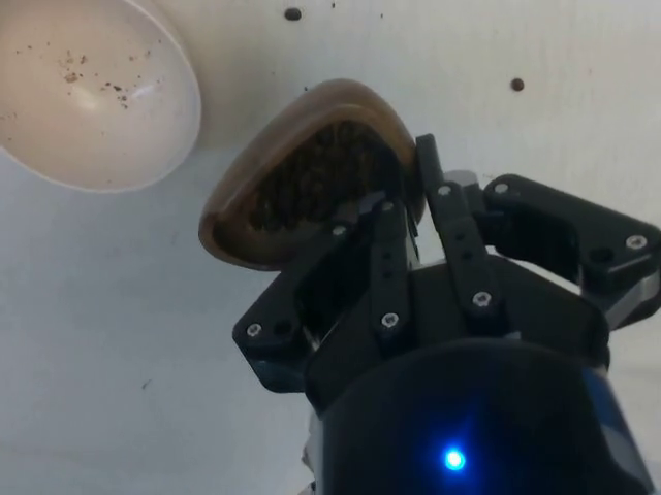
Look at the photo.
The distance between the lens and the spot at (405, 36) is 37.0 cm.
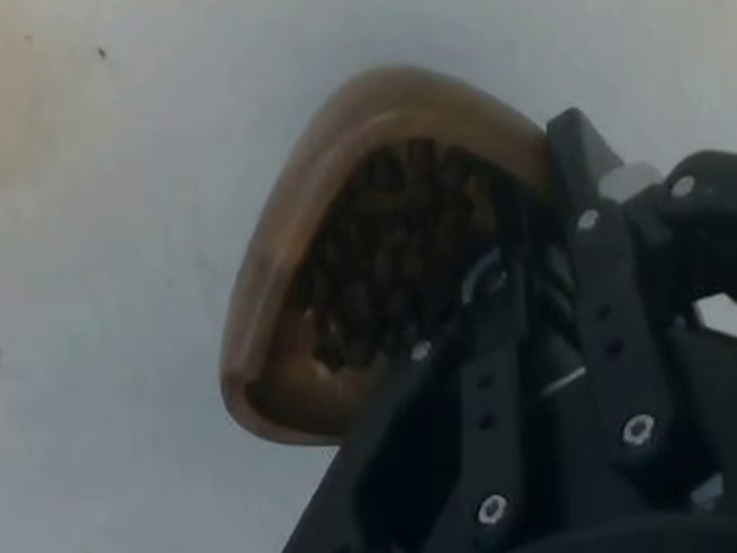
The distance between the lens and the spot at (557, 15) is 38.6 cm.
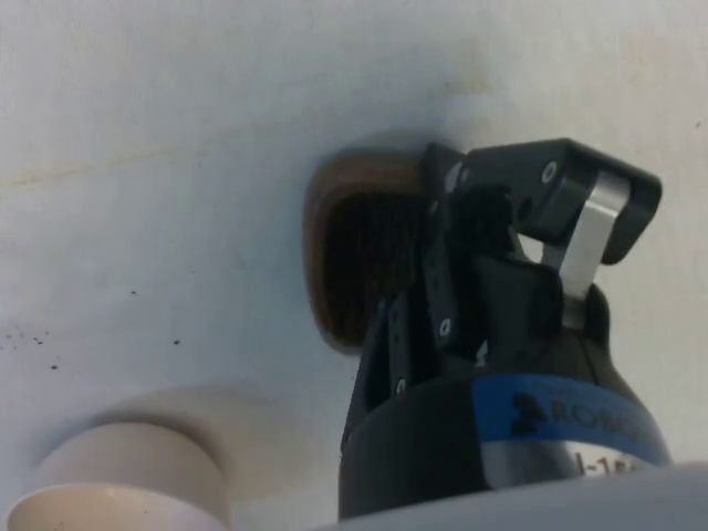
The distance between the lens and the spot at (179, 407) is 37.4 cm.
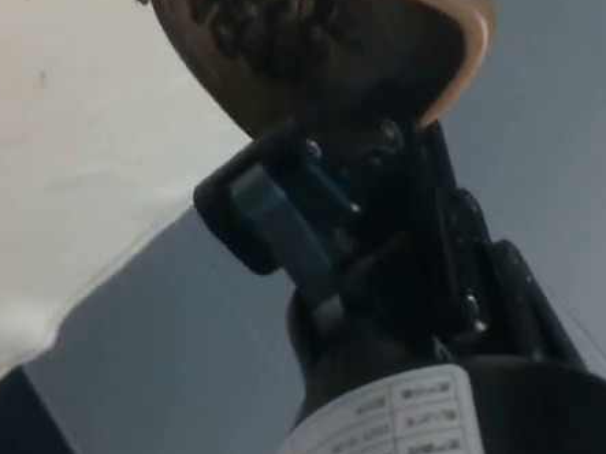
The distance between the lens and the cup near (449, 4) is 22.1 cm.
